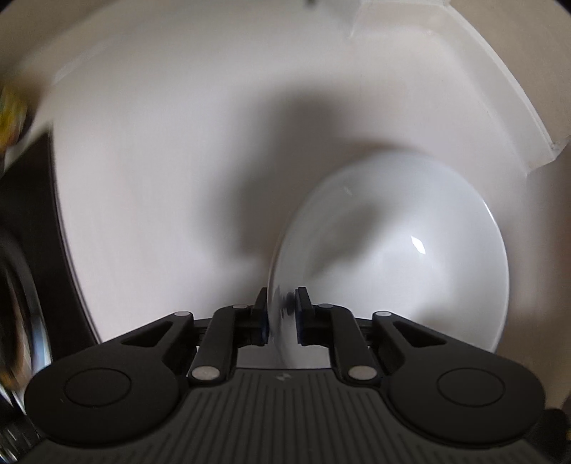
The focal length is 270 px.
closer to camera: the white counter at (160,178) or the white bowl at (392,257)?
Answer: white bowl
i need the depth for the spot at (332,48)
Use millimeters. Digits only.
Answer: 232
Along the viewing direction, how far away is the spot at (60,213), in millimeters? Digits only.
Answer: 185
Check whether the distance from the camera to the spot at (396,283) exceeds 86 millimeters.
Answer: Yes
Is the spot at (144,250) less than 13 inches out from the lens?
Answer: Yes
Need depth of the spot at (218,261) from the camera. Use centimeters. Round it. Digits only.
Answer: 19
